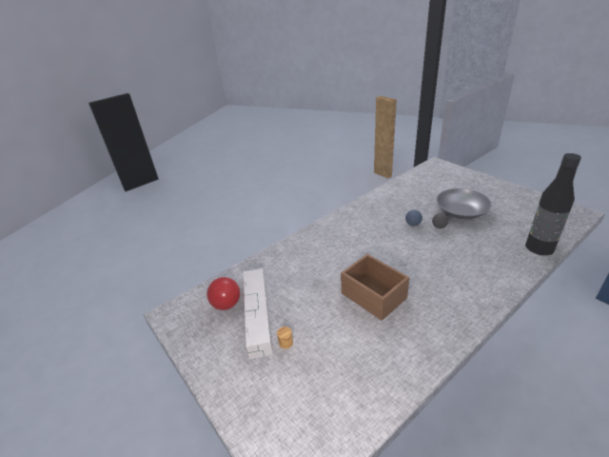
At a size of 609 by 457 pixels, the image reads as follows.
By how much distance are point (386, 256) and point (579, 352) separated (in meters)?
1.100

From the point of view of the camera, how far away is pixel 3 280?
2.087 meters

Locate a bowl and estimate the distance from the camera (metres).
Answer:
(463, 203), 1.050 metres

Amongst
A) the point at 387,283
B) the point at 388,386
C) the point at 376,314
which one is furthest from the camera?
the point at 387,283

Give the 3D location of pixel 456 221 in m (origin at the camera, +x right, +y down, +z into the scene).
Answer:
(0.398, -0.019, 0.992)

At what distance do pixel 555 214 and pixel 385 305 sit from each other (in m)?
0.418

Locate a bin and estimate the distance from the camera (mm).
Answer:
(377, 282), 829 mm

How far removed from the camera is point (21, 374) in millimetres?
1572

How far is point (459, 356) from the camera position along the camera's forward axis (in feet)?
2.189

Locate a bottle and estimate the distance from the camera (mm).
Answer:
(554, 208), 792 mm

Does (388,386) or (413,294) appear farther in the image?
(413,294)

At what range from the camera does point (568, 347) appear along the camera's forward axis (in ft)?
4.823

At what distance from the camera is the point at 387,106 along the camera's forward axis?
239.6cm

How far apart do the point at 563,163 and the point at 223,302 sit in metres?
0.736

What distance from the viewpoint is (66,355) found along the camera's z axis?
163.3cm

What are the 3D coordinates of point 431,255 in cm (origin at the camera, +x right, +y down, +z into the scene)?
(29.9, 6.4, 89.0)

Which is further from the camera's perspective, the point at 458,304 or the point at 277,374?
the point at 458,304

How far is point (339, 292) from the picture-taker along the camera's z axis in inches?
32.13

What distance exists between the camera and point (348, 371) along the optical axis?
0.660 metres

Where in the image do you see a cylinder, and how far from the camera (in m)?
(284,337), 0.694 m

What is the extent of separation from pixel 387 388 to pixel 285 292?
0.297m
